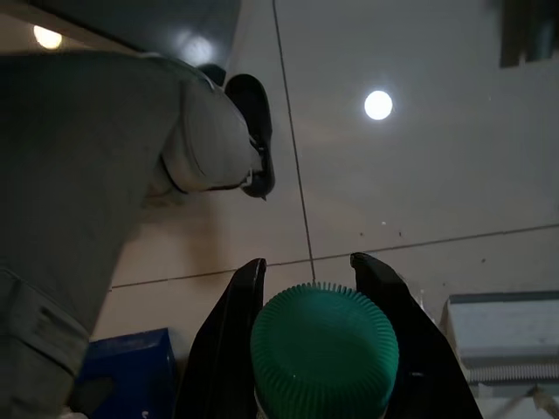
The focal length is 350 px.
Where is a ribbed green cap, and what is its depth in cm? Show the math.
Location: (325, 345)
Edges: (251, 351), (397, 351)
Span in the image = 397 - 251 = 146 px
Physical span ≈ 2.8 cm
Distance from the camera = focal length × physical span / span in the image = 350 × 2.8 / 146 = 6.7 cm
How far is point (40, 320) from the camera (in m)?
0.099
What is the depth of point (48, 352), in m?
0.100
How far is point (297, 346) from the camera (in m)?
0.067
